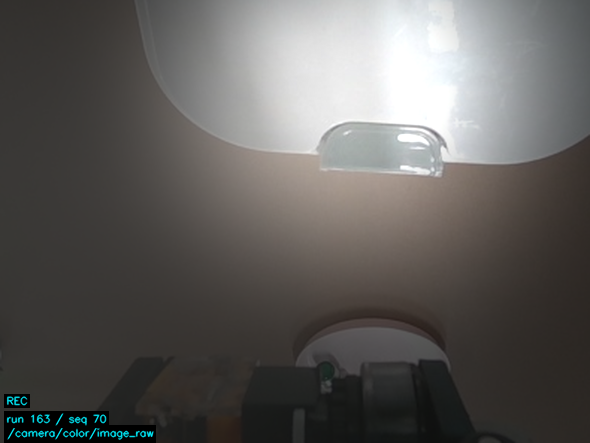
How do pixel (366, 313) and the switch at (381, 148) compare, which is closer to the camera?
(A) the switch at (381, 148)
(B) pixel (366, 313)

(A)

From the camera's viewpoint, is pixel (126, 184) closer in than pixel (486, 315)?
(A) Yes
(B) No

(A)

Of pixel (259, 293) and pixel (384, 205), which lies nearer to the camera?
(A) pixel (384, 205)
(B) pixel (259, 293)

(A)

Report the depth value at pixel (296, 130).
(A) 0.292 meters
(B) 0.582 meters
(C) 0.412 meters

(A)

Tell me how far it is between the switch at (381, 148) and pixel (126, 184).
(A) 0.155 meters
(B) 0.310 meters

(B)

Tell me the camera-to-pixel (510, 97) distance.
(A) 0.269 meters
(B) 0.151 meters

(A)

